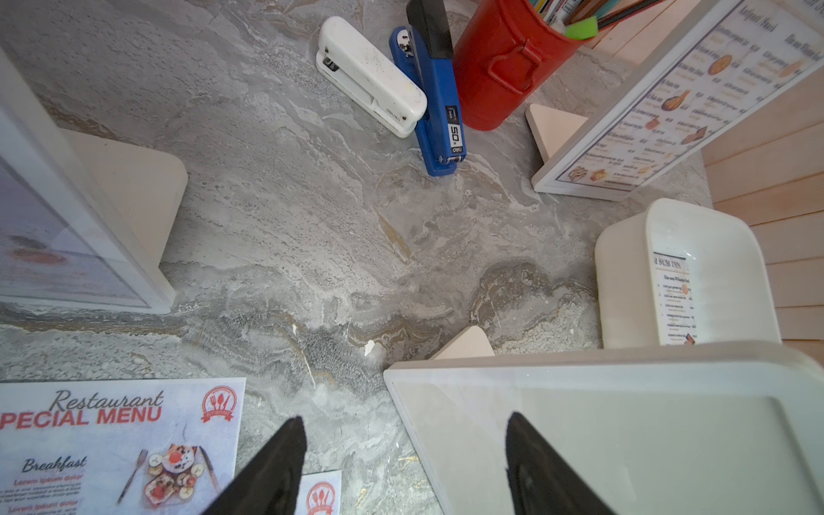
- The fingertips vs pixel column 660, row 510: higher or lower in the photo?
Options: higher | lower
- higher
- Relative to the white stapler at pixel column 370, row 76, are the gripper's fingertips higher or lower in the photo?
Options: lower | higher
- lower
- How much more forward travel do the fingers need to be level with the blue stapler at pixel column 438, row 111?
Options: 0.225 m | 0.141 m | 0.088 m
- 0.225 m
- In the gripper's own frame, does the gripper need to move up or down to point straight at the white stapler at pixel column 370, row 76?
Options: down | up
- up
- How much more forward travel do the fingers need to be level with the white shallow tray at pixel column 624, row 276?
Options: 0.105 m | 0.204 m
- 0.204 m
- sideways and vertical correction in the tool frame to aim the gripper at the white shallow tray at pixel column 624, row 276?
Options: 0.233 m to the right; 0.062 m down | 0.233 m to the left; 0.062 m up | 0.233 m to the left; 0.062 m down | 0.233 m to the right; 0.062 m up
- 0.233 m to the right; 0.062 m down
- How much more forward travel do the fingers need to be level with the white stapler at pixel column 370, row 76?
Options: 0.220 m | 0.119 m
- 0.220 m
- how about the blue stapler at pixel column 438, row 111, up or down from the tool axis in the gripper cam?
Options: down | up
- up
